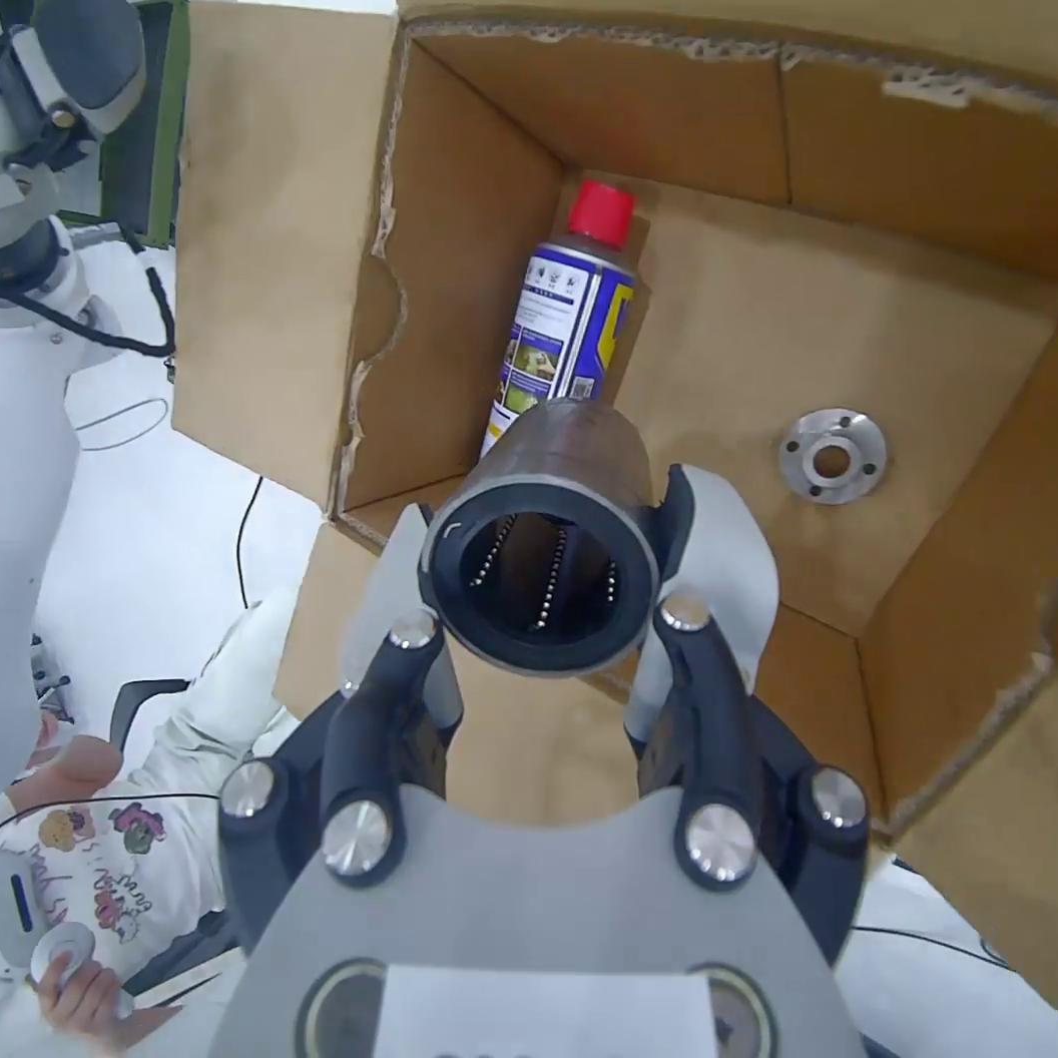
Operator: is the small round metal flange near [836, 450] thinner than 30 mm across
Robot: Nope
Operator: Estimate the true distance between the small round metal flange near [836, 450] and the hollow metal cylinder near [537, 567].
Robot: About 234 mm
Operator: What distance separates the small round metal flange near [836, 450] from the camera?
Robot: About 276 mm
